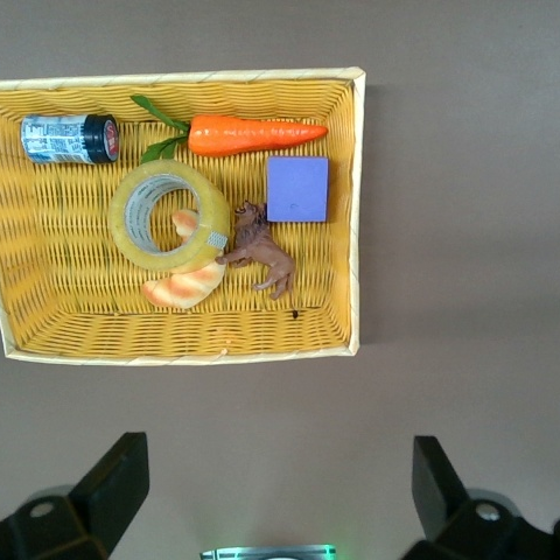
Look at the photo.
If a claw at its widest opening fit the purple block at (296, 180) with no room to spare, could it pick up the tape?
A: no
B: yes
A: no
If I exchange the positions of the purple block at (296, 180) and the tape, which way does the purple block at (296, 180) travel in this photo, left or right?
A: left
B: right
A: left
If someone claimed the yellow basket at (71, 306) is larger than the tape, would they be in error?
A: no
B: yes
A: no
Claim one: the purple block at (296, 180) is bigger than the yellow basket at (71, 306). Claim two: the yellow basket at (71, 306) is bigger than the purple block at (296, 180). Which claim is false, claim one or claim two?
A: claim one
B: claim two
A: claim one
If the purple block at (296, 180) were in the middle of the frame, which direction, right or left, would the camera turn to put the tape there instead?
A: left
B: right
A: left
